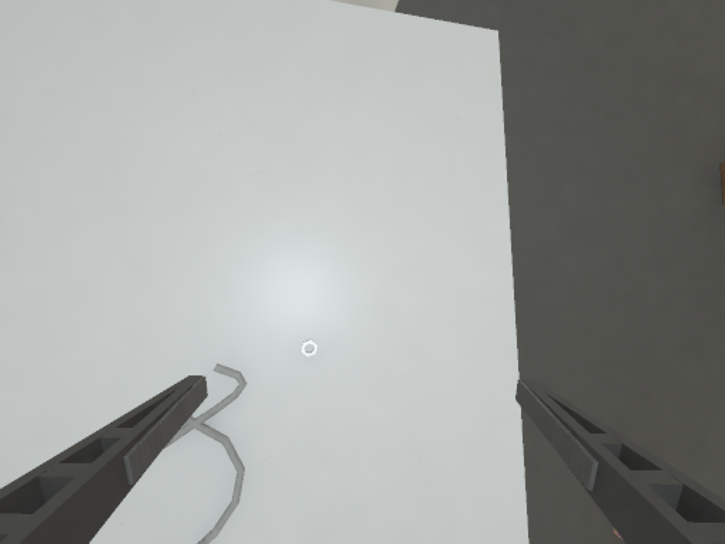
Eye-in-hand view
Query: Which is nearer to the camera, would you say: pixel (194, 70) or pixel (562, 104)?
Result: Going with pixel (194, 70).
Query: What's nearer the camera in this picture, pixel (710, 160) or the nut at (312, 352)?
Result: I'd say the nut at (312, 352).
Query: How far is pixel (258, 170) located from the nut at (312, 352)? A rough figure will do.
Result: They're about 5 in apart.
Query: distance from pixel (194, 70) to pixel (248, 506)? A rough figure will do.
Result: They're about 11 in apart.
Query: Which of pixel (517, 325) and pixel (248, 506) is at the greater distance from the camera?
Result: Pixel (517, 325), by depth.
